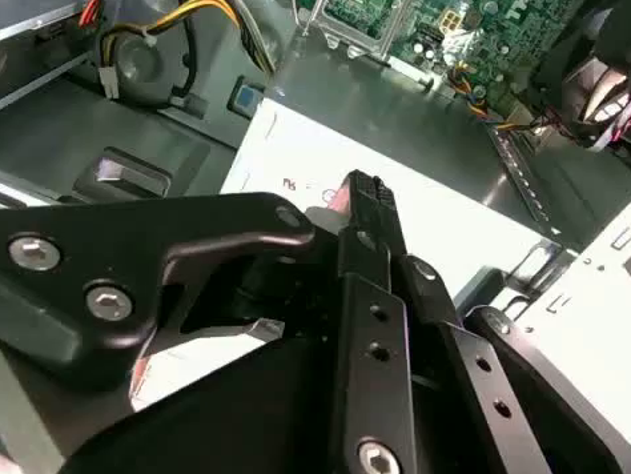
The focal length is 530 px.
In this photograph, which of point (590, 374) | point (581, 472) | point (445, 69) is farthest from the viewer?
point (590, 374)

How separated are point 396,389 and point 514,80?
0.29 meters

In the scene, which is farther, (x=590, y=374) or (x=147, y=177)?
(x=590, y=374)

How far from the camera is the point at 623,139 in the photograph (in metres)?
0.20

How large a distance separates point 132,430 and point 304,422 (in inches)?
0.95

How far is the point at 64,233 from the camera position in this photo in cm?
8.0

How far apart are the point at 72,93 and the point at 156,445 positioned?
1.055 ft

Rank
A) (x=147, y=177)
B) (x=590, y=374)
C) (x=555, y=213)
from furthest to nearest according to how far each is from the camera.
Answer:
(x=590, y=374) > (x=555, y=213) > (x=147, y=177)

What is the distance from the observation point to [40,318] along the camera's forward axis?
0.07m

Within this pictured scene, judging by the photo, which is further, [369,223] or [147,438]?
[369,223]

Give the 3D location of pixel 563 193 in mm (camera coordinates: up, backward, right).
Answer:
(22, -261, 125)

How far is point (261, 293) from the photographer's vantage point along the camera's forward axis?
0.11 metres

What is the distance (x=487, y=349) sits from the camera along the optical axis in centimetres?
10.0

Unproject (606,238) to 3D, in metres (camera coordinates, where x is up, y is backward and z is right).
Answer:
(-0.001, -0.201, 0.113)

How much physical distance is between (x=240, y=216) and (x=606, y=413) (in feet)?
1.74

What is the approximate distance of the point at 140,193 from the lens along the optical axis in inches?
8.96

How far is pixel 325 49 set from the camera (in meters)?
0.29

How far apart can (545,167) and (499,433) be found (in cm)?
24.5

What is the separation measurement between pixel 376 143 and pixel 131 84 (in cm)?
20.9

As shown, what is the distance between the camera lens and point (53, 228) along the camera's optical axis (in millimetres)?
81

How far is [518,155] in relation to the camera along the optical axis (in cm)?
30.8

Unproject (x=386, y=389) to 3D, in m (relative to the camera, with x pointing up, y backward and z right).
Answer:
(-0.022, -0.076, 0.010)

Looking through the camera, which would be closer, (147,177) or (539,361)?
(539,361)
